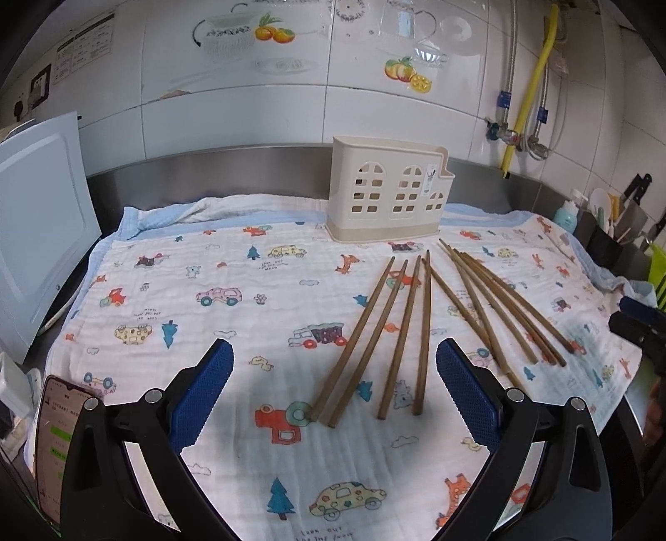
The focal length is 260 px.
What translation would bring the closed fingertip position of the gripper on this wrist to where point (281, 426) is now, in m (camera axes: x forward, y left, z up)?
(0.030, 0.040, -0.081)

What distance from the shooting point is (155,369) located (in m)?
0.176

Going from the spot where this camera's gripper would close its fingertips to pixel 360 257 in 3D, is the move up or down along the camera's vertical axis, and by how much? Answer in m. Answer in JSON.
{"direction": "up", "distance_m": 0.050}

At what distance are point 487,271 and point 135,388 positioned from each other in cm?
45.5

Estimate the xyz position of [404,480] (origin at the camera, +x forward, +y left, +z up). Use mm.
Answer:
(131, -49, -150)

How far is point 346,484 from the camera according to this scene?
0.423 ft

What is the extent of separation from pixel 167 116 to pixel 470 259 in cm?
55.6

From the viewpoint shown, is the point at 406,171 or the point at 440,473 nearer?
the point at 440,473

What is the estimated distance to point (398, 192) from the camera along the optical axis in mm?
336

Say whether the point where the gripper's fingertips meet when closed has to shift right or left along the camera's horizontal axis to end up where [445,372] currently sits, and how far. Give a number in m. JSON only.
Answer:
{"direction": "right", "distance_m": 0.049}

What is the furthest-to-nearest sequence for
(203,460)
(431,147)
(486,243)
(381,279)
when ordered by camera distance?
(486,243) → (431,147) → (381,279) → (203,460)

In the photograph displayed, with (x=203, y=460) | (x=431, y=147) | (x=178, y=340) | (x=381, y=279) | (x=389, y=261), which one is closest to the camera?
(x=203, y=460)

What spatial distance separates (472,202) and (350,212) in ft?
1.199

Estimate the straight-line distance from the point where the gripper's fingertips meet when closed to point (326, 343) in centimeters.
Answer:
10.3

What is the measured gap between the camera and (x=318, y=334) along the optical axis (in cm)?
23.5

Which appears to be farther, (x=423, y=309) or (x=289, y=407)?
(x=423, y=309)

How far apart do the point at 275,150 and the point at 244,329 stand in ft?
0.967

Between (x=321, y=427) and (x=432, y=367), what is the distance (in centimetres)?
11.5

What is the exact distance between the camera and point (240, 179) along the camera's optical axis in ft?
1.294

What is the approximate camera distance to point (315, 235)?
376 mm

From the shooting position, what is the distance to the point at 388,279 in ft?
1.018

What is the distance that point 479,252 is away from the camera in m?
0.390

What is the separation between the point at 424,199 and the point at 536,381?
0.292 m

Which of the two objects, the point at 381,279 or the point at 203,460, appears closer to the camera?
the point at 203,460

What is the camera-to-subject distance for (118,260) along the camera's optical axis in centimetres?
28.4

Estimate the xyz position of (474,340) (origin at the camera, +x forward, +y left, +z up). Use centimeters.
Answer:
(24.0, -14.9, -7.6)

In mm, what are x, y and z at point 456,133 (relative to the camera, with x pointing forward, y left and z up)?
(445, -256, 286)
